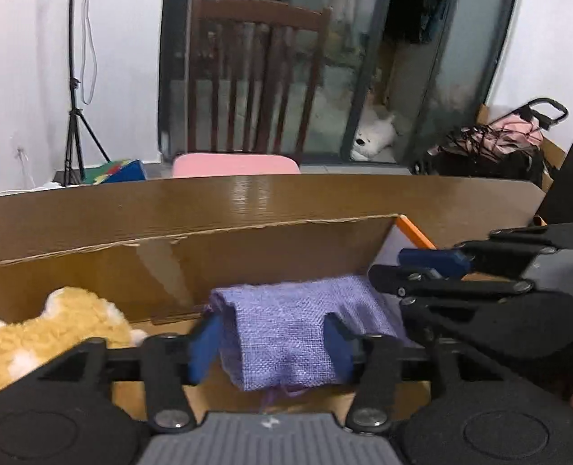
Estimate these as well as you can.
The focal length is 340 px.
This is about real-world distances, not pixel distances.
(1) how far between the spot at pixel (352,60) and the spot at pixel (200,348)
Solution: Around 2.06 metres, point to point.
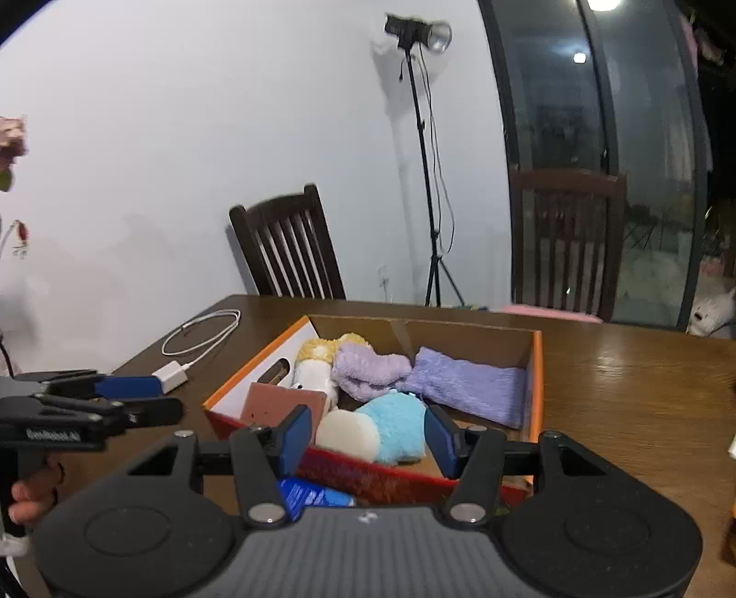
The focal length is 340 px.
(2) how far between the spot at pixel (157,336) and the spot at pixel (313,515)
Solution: Around 0.83 metres, point to point.
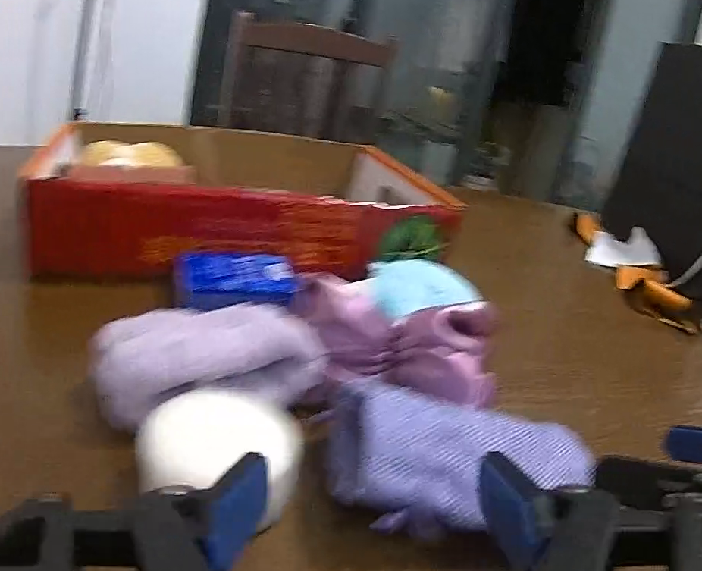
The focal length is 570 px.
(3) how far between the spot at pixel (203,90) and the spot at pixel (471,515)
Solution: Around 2.10 metres, point to point.
